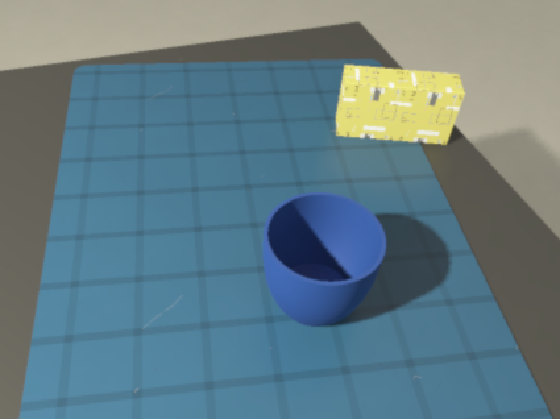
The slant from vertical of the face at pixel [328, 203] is 1°.
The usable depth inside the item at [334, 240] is 2.4 inches.
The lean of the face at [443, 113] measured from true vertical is 0°.
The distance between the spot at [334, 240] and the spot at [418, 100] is 7.0 inches.
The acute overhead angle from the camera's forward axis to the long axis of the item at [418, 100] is 89°.
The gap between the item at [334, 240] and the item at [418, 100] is 6.0 inches.
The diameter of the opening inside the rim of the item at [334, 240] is 2.9 inches.
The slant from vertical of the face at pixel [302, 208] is 1°.
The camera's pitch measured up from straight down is 44°.
